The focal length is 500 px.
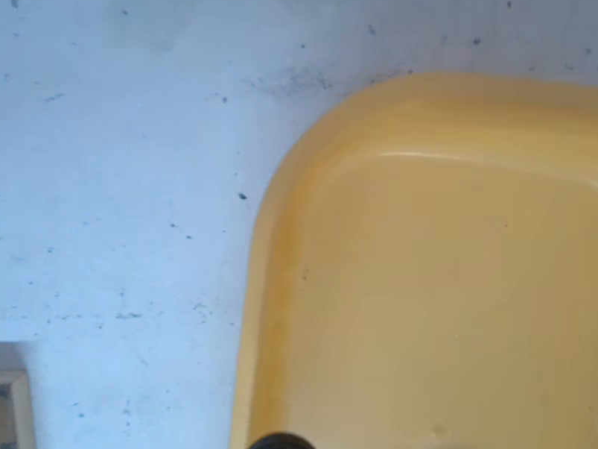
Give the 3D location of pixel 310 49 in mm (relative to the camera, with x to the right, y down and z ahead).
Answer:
(4, -61, 194)

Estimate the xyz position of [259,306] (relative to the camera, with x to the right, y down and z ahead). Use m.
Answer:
(-0.011, 0.022, 0.137)

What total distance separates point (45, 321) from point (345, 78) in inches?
6.05

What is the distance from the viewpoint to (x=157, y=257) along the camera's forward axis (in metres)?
0.202

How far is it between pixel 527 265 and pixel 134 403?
17.1 centimetres

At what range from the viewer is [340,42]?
194mm

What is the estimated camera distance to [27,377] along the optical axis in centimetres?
20.7

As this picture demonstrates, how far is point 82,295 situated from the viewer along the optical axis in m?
0.204

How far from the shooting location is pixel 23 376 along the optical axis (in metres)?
0.204

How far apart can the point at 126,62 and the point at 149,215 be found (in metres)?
0.056

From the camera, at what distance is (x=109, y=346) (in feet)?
0.677

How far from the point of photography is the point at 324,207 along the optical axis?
0.197m

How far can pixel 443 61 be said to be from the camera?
195 mm

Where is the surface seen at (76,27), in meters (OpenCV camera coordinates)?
(-0.085, -0.069, 0.192)

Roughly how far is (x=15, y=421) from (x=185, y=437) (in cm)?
6.9

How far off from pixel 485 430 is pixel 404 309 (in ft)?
0.199

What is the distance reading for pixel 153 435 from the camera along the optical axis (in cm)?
21.1

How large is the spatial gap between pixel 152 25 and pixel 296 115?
6.3 centimetres
